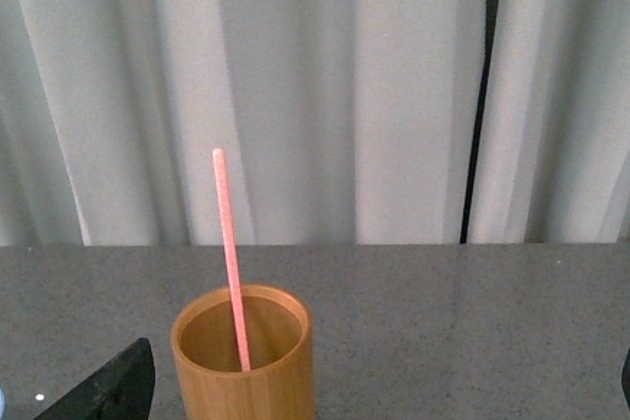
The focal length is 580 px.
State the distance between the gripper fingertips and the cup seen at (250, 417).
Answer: about 23.6 centimetres
